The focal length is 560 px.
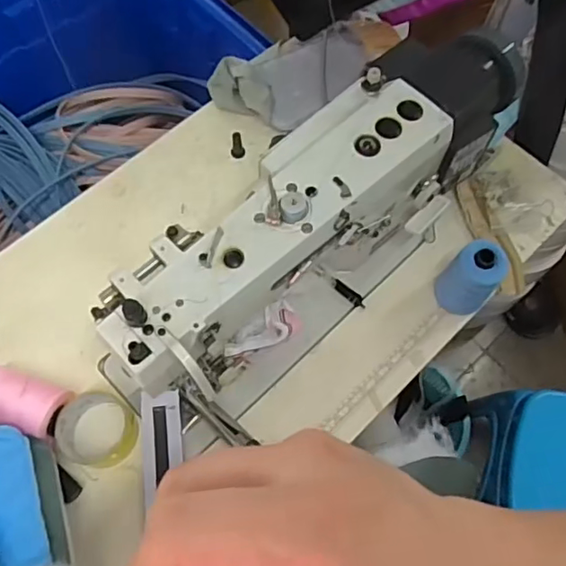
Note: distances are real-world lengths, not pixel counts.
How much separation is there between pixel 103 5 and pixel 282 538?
137.7 cm

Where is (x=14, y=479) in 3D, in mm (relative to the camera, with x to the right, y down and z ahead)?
(-285, 209, 600)

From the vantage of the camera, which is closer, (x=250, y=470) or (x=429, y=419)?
(x=250, y=470)

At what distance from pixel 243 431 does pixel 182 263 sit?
24.5 centimetres

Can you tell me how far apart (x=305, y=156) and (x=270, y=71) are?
0.315 meters

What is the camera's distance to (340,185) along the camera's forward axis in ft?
1.950

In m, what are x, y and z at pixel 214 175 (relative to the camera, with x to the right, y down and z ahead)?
(-0.102, -0.160, 0.839)

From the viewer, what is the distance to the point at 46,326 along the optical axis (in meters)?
0.763

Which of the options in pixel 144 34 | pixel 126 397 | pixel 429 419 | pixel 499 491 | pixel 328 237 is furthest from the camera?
pixel 144 34

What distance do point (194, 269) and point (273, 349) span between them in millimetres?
229

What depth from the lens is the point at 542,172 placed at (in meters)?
0.840

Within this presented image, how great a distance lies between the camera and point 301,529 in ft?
0.560

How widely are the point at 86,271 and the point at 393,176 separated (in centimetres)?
44.3

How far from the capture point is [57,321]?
76.6cm

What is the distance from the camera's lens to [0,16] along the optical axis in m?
1.160

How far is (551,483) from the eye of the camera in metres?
0.941

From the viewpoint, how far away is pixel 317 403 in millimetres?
720

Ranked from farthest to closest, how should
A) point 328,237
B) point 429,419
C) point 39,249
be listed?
1. point 429,419
2. point 39,249
3. point 328,237

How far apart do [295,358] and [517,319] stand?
3.033ft

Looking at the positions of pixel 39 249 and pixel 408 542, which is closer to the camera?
pixel 408 542

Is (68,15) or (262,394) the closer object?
(262,394)

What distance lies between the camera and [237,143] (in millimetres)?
831

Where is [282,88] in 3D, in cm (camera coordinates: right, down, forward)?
(-0.1, -30.8, 89.2)
